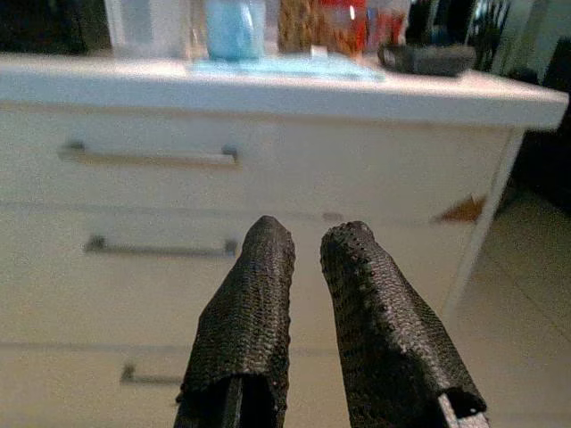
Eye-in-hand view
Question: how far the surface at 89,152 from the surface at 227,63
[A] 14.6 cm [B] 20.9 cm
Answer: B

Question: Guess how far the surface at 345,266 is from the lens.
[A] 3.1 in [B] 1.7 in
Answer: A

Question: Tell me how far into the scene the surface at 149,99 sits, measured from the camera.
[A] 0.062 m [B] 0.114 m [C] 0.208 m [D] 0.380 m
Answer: D

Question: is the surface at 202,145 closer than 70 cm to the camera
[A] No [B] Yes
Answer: B

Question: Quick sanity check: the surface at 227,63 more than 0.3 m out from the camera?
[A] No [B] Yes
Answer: B

